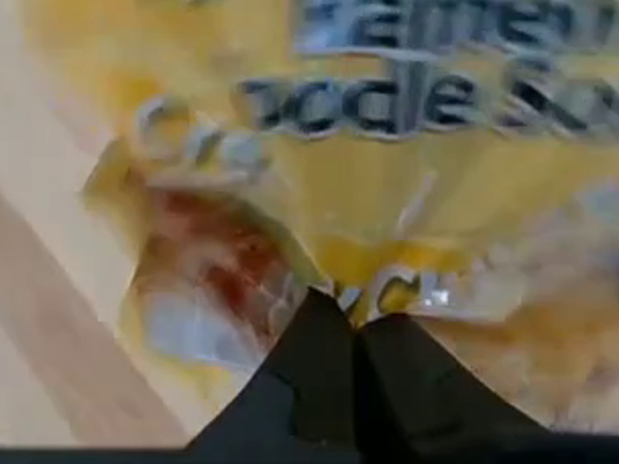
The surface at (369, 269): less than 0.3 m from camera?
yes
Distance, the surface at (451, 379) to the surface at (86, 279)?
Around 0.21 m, point to point.
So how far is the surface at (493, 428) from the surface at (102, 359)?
I'd say 0.22 m.
